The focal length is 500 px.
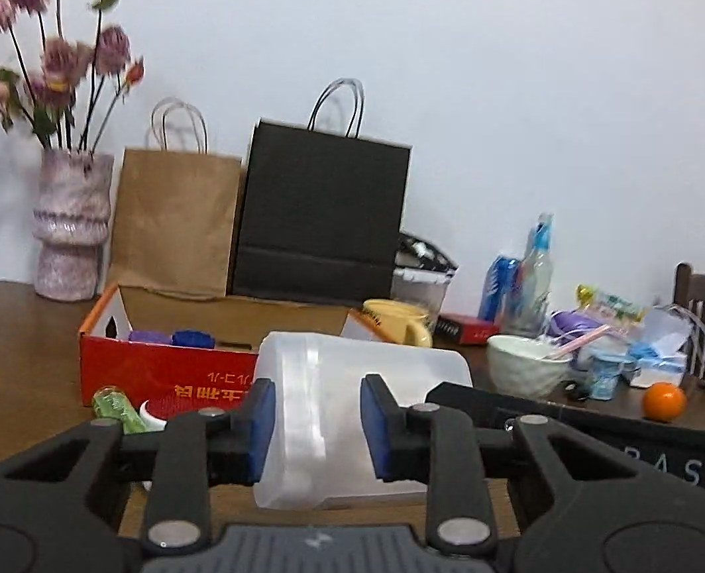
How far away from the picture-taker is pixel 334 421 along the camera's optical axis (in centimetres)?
15.0

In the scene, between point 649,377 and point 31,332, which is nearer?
point 31,332

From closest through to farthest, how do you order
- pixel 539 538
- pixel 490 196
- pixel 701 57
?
1. pixel 539 538
2. pixel 490 196
3. pixel 701 57

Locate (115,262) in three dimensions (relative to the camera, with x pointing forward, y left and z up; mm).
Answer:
(754, 391, 38)

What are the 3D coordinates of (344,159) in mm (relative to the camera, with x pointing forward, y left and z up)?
(760, 11, 199)

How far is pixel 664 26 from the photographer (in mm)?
991

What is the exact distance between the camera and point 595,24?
3.081 ft

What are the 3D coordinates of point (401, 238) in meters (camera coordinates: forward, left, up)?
(0.849, -0.084, 0.083)

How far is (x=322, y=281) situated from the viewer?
783 millimetres

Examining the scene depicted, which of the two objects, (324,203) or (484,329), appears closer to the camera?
(324,203)

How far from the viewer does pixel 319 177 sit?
2.482ft

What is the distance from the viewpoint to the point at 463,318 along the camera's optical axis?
943mm

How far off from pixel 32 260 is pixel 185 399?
1.868 feet

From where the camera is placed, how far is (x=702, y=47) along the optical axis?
1.037 metres

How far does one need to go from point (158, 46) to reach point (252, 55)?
0.169 metres

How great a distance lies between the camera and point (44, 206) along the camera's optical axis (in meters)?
0.647

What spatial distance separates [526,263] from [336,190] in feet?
1.441

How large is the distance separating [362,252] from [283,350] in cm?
63.5

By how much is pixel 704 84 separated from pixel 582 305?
798mm

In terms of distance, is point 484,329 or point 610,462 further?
point 484,329

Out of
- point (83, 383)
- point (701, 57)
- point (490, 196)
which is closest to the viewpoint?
point (83, 383)

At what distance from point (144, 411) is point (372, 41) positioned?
75.2 centimetres

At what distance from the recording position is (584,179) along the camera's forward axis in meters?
0.998
